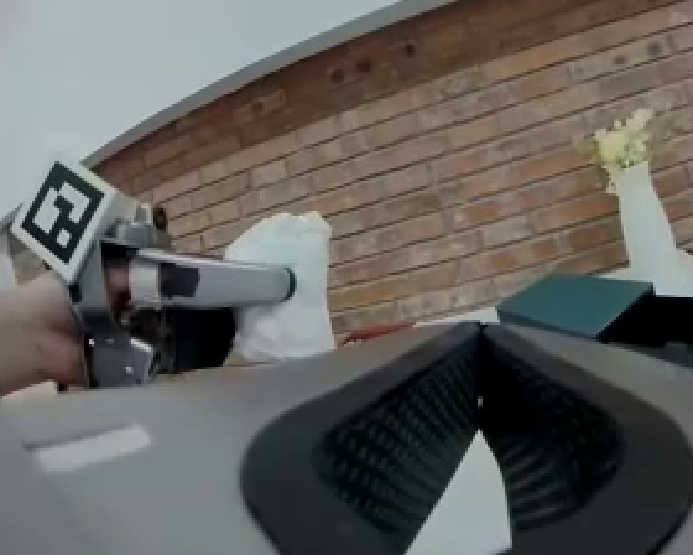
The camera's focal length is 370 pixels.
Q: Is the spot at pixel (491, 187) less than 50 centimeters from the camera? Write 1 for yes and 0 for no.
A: 0
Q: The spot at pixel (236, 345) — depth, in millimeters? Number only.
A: 316
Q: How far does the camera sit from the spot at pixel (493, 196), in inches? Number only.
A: 30.0
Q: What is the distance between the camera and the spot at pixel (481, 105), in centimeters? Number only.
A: 70.6
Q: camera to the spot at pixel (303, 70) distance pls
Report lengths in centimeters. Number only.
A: 87.3
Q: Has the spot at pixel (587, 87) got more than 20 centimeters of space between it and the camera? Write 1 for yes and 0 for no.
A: 1
